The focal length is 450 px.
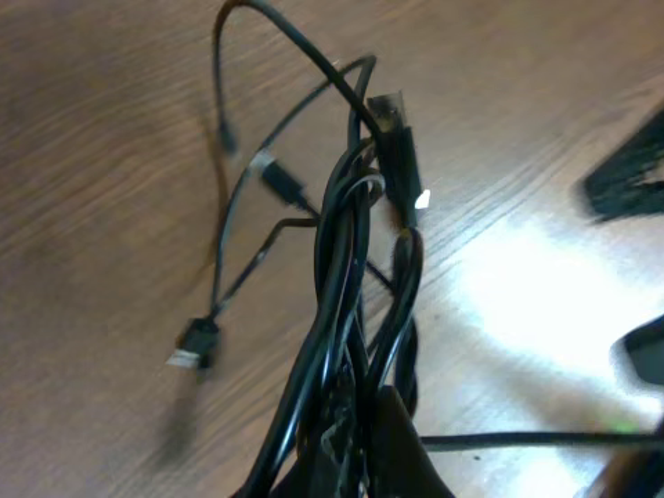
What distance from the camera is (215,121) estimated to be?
11.17 inches

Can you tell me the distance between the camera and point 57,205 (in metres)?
0.26

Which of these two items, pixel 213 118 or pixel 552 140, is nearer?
pixel 213 118

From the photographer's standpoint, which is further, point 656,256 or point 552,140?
point 656,256

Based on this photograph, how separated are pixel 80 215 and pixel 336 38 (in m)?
0.20

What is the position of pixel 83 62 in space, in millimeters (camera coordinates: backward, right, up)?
(-260, -136, 103)

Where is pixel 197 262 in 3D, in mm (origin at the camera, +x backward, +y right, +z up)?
(-284, -82, -8)

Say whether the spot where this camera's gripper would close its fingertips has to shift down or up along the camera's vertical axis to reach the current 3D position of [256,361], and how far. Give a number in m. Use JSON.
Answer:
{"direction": "down", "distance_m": 0.040}

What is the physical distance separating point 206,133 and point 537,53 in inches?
11.07

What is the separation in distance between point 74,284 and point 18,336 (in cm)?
3.8

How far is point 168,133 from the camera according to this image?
0.903 ft

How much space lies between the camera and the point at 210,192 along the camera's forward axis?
284 mm

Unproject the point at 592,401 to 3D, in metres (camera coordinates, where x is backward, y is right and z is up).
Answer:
(-0.407, 0.250, -0.147)

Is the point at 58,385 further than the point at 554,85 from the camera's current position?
No

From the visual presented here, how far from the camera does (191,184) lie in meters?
0.28

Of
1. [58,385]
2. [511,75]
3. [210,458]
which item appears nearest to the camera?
[58,385]

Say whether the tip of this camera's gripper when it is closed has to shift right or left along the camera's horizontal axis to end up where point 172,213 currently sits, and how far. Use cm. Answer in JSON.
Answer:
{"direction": "left", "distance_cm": 10.3}

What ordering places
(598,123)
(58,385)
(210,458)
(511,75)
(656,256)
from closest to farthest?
(58,385) → (210,458) → (511,75) → (598,123) → (656,256)

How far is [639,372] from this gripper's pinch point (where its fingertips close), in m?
0.07

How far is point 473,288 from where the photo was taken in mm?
354

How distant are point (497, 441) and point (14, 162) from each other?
1.281ft

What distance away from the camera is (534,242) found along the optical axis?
14.68 inches

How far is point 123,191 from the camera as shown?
0.27 m

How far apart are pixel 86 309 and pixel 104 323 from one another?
0.01 metres

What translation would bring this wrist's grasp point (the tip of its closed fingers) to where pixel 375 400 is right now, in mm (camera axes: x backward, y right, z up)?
(12, 0, 6)

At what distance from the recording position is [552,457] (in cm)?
39.2

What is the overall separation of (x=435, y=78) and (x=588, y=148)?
172mm
